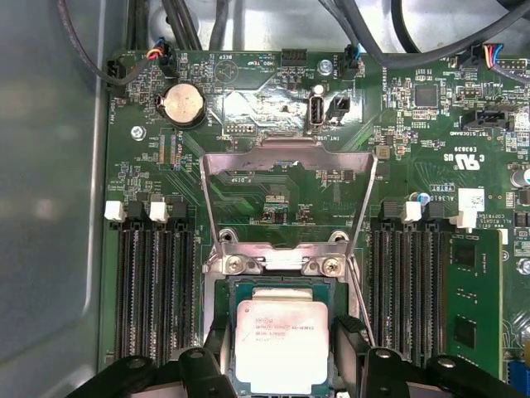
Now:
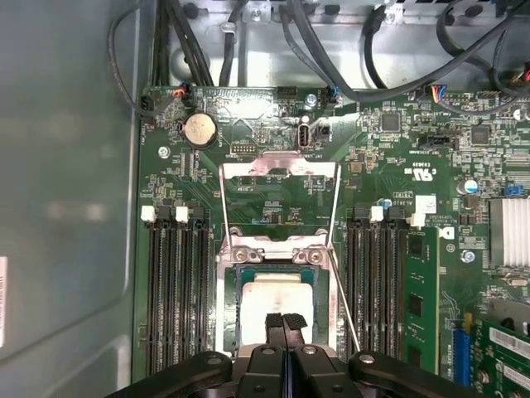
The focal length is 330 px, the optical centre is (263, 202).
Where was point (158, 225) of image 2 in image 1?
[128, 225]
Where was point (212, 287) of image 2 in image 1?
[198, 305]
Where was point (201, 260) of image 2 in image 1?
[184, 271]
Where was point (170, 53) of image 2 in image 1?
[149, 12]
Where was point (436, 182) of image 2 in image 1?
[485, 171]
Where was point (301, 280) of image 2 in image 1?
[313, 297]
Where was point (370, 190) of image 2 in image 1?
[400, 181]
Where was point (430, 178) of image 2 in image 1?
[476, 167]
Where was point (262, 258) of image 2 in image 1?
[262, 268]
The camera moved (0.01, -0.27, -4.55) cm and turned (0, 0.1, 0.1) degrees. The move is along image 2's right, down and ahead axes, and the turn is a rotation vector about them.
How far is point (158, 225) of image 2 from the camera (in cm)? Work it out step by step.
Match in image 1: (128, 225)
Lens distortion: small
With the camera's turn undone = (128, 225) rotated by (0, -0.1, -0.1) degrees = (127, 225)
Parallax in x = 127 - 158 = -31 px
Pixels from centre = 127 - 263 = -136 px
Depth = (focal length * move right - pixels from centre * move ahead) / parallax = (330 * 0.01 - (-136) * (-4.55)) / (-31) = (3.3 - 618.8) / (-31) = -615.5 / (-31) = 19.9 cm
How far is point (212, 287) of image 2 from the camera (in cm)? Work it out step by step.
Match in image 1: (198, 305)
Lens distortion: small
With the camera's turn undone = (198, 305) rotated by (0, -0.1, -0.1) degrees = (198, 305)
Parallax in y = 305 - 287 = 18 px
Pixels from centre = 305 - 202 = 103 px
Depth = (focal length * move down - pixels from centre * move ahead) / parallax = (330 * (-0.27) - 103 * (-4.55)) / 18 = (-89.1 - (-468.65)) / 18 = 379.55 / 18 = 21.1 cm
